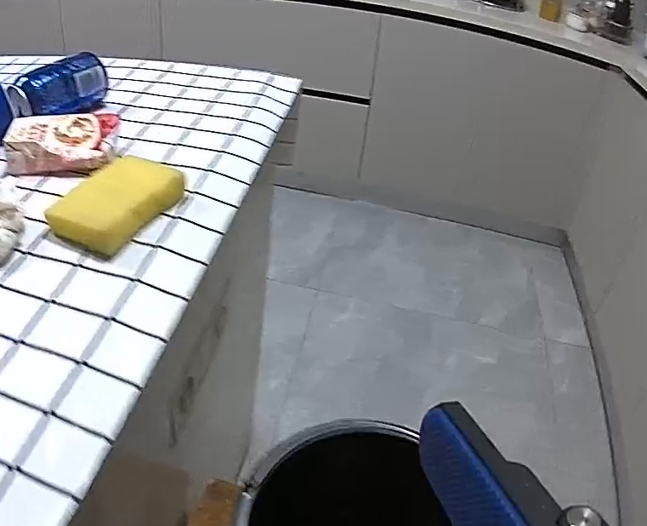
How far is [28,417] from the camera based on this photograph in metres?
0.241

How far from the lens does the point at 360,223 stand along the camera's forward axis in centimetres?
194.8

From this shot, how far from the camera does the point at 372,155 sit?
6.245 feet

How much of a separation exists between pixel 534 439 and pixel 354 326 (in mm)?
631

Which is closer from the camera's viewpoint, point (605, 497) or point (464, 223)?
point (605, 497)

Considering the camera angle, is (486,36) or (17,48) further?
(17,48)

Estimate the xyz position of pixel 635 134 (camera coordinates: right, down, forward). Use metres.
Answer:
(1.009, -0.382, 1.399)

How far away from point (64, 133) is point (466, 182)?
1674 mm

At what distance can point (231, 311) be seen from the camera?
0.637 m

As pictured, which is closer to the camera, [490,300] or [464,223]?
[490,300]

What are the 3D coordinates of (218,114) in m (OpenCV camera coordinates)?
(-0.113, -0.165, 0.556)

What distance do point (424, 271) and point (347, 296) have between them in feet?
1.043

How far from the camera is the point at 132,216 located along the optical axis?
36.1cm

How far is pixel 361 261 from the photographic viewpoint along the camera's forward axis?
5.835 ft

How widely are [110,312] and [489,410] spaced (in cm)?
127.2

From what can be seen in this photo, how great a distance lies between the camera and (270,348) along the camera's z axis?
56.50 inches

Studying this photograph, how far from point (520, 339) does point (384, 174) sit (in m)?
0.783

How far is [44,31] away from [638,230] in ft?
7.316

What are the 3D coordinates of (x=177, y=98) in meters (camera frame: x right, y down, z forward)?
(-0.167, -0.195, 0.576)

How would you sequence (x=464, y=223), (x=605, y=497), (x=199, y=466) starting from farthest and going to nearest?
1. (x=464, y=223)
2. (x=605, y=497)
3. (x=199, y=466)

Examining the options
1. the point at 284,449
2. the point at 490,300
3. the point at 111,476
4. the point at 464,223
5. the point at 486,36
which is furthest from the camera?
the point at 464,223

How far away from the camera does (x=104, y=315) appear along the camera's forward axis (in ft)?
1.011

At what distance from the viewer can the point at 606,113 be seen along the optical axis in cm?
159.4
